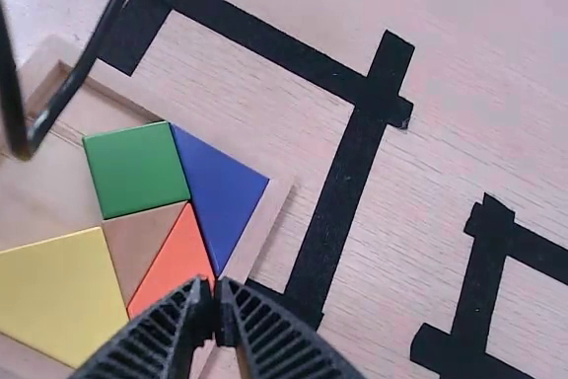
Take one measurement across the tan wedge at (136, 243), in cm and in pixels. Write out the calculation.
Actual size ≈ 2.3 cm
Edge pixels: (103, 224), (156, 254)
Size in the image = √((156 - 103)² + (254 - 224)²) = 61 px
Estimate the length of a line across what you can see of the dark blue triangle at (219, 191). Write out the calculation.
Actual size ≈ 3.5 cm
Edge pixels: (192, 201), (267, 176)
Size in the image = √((267 - 192)² + (201 - 176)²) = 79 px
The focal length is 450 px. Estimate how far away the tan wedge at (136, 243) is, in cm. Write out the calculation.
Distance = focal length · actual size / size in the image = 450 · 2.3 / 61 = 17.0 cm
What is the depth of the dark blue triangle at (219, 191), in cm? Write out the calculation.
Distance = focal length · actual size / size in the image = 450 · 3.5 / 79 = 19.9 cm
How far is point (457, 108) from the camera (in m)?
0.237
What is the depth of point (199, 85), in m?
0.207
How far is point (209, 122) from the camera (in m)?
0.203
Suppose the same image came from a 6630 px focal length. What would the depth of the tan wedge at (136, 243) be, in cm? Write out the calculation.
Distance = focal length · actual size / size in the image = 6630 · 2.3 / 61 = 250.0 cm
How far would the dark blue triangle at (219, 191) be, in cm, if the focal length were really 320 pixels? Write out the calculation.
Distance = focal length · actual size / size in the image = 320 · 3.5 / 79 = 14.2 cm
